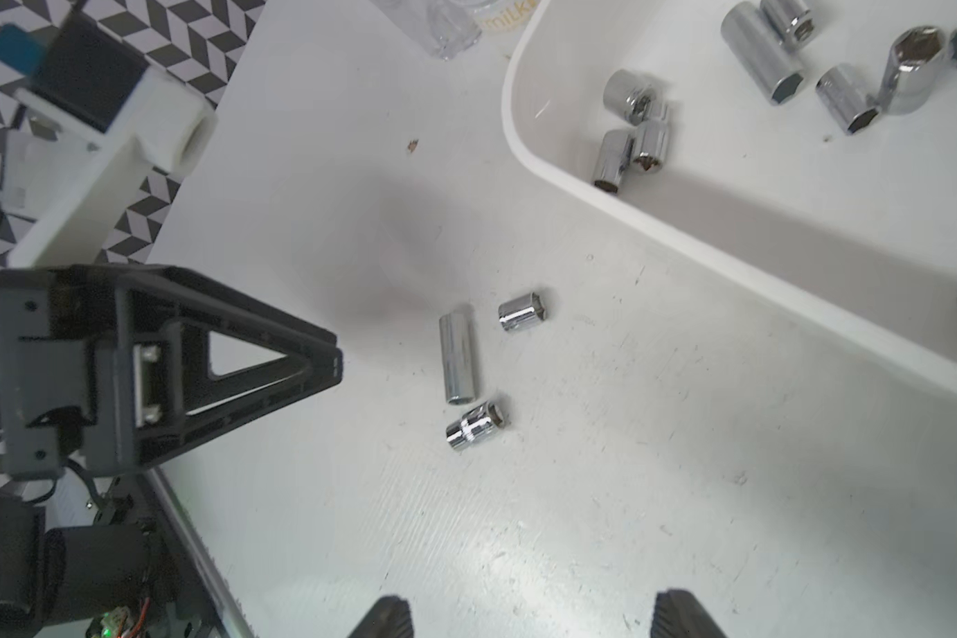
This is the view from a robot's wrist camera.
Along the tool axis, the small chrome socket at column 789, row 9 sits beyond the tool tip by 7.3 in.
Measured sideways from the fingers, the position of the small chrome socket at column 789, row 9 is 5.0 in to the right.
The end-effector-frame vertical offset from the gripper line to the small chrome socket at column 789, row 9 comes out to 4.7 in up.
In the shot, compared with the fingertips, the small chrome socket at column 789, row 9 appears higher.
